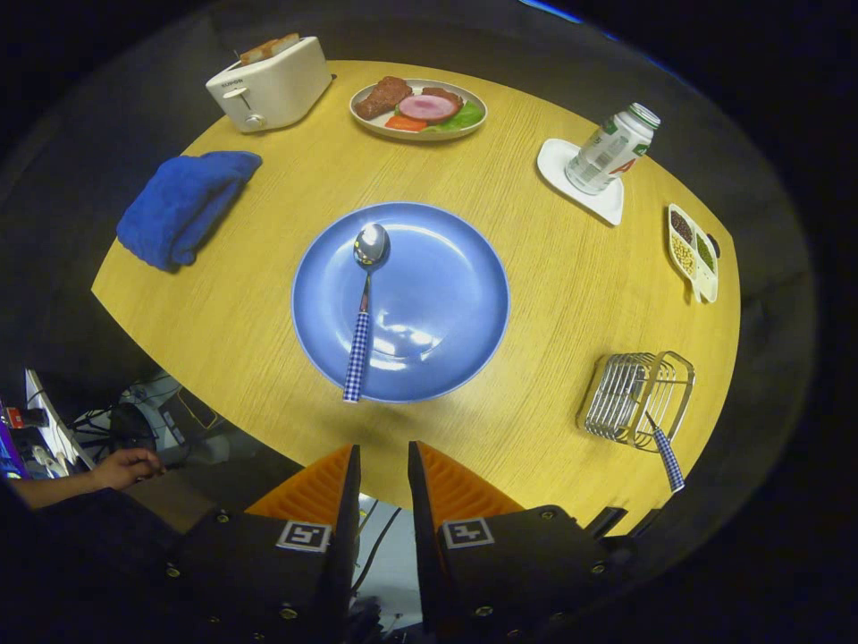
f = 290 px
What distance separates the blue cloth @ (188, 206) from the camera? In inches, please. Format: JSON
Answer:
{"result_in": 9.9}
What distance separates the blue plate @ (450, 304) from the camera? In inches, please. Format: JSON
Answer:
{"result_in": 10.9}
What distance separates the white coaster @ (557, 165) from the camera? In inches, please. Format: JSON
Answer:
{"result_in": 11.3}
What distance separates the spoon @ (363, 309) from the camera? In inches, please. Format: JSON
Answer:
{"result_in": 10.7}
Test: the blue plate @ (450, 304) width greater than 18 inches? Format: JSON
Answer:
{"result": false}
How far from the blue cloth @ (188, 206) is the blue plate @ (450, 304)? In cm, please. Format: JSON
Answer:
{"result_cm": 32.4}
